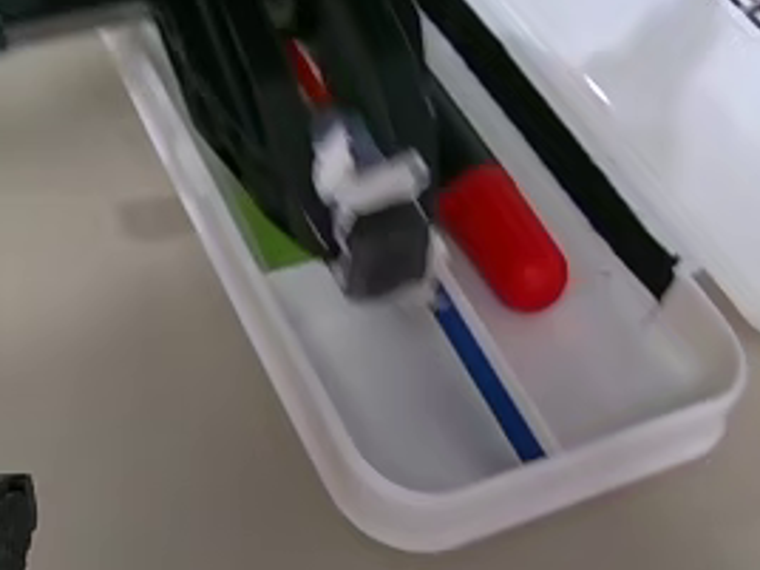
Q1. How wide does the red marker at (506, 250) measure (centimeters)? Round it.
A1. Something like 2cm.

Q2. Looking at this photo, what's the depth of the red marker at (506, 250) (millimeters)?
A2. Estimated at 245mm.

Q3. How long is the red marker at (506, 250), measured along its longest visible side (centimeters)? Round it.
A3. Around 4cm, longest side.

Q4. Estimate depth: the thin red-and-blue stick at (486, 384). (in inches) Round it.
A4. 9in, roughly.

